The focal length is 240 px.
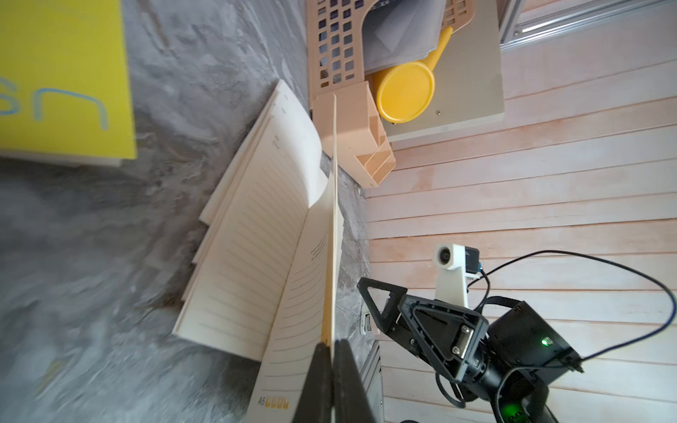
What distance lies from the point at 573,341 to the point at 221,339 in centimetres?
74.5

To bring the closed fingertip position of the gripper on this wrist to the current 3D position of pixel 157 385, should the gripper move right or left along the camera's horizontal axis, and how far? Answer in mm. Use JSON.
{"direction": "left", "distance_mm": 104}

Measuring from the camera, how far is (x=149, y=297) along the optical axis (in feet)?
0.462

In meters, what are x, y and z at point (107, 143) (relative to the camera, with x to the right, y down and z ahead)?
(-0.096, -0.029, 0.101)

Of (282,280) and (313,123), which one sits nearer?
(282,280)

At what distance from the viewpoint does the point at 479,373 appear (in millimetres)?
280

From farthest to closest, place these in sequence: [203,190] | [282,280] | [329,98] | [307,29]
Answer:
[307,29]
[329,98]
[282,280]
[203,190]

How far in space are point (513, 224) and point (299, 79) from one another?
1.939 feet

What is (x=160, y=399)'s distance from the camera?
142mm

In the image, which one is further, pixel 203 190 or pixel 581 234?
pixel 581 234

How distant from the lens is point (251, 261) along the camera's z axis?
21.1 cm

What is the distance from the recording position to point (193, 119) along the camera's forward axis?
0.179m

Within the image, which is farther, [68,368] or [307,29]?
[307,29]

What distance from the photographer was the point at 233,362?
0.196 m

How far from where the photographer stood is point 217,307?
6.96 inches

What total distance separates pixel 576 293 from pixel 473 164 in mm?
359

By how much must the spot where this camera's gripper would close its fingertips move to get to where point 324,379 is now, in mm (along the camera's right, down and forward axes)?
(-2, -4, -24)

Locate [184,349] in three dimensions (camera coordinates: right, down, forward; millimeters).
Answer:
(-99, 83, 158)

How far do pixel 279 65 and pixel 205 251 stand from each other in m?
0.240

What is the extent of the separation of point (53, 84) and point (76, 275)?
0.257ft

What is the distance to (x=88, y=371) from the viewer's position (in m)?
0.114

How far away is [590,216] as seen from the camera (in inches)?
21.21

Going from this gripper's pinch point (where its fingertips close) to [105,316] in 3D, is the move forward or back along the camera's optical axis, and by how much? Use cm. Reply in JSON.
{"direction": "forward", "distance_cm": 2.6}

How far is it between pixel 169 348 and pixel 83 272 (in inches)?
2.57

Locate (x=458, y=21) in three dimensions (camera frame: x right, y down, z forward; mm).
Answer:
(237, -342, 444)

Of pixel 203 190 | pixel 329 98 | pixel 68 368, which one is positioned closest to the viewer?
pixel 68 368

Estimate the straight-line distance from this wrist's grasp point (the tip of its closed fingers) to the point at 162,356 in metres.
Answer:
0.119
